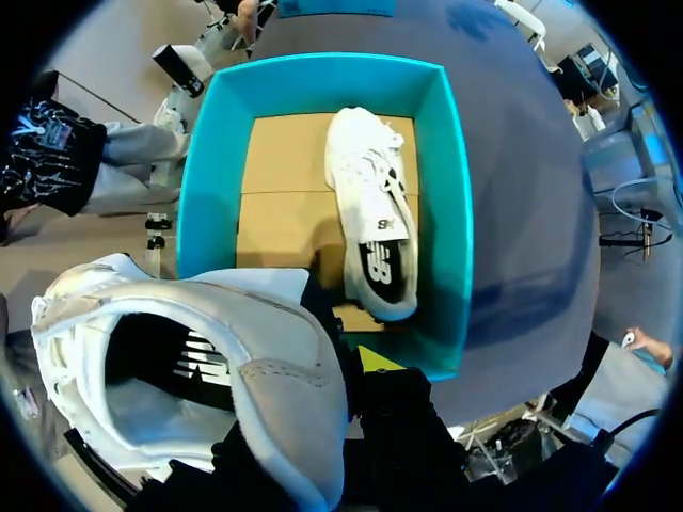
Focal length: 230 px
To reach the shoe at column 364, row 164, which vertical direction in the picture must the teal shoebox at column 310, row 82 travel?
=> down
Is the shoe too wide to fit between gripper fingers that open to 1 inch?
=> Yes.
